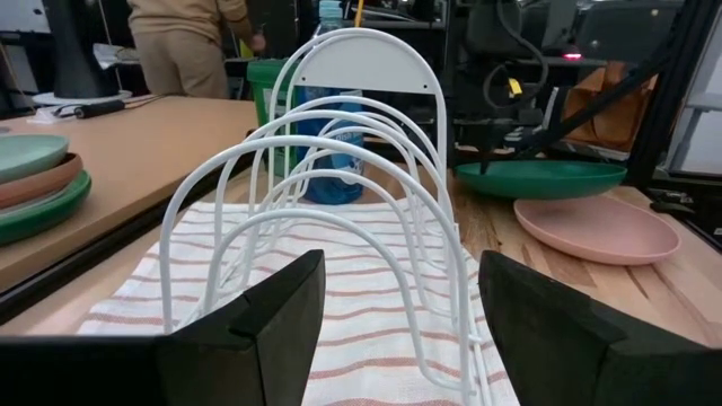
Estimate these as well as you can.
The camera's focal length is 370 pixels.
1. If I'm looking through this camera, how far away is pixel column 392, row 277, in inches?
15.1 in.
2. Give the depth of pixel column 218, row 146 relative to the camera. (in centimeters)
86.0 cm.
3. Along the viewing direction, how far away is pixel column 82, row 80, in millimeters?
2031 mm.
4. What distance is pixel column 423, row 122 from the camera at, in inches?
20.8 in.
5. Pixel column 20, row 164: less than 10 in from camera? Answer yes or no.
No.
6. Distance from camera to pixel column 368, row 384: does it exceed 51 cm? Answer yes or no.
No.
